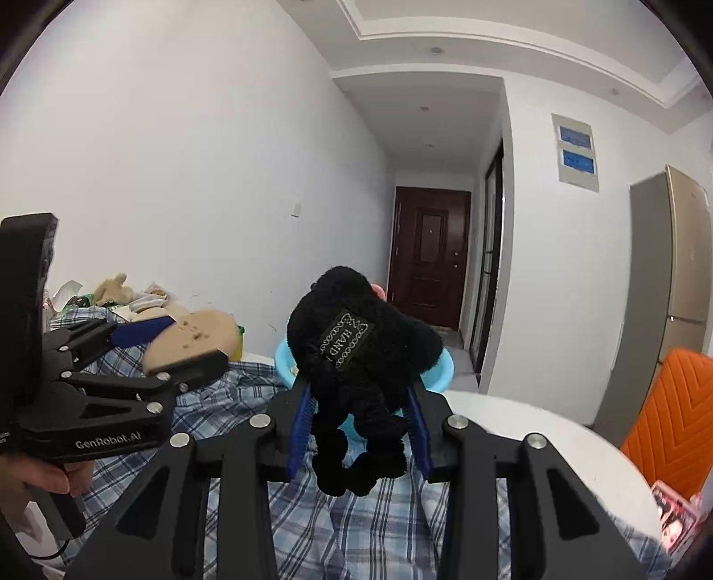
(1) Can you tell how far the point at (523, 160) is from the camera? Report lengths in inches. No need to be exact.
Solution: 50 inches
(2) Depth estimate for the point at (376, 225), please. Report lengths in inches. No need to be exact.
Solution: 129 inches
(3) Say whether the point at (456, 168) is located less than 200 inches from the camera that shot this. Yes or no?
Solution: yes
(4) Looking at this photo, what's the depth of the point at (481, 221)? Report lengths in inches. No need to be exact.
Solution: 122 inches
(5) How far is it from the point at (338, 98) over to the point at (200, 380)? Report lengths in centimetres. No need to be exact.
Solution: 228 centimetres
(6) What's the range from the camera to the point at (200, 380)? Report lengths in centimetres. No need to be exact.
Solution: 13 centimetres
